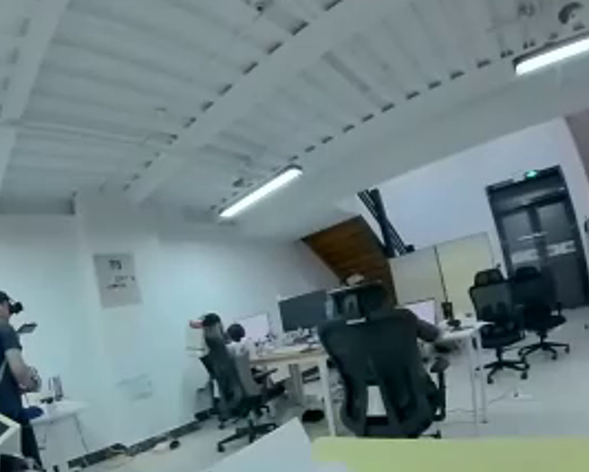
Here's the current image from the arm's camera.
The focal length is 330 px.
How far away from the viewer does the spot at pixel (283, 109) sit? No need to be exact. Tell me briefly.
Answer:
About 11ft from the camera.
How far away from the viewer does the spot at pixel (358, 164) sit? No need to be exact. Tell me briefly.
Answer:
About 14ft from the camera.
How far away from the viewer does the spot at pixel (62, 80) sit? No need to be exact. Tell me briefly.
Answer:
About 6ft from the camera.
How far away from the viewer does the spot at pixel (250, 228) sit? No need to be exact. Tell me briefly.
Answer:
About 17ft from the camera.
